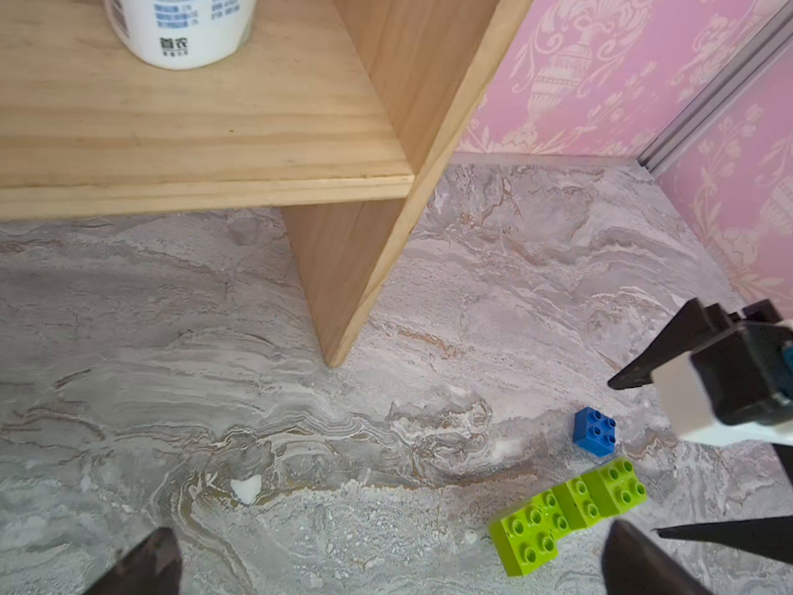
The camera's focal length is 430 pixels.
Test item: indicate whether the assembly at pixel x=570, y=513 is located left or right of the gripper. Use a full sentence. To reach the assembly at pixel x=570, y=513, the hand has to go right.
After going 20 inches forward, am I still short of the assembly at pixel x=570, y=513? No.
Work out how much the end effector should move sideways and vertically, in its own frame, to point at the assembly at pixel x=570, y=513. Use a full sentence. The alignment correction needed for the assembly at pixel x=570, y=513 in the end effector's frame is 5.4 inches to the right and 7.9 inches down.
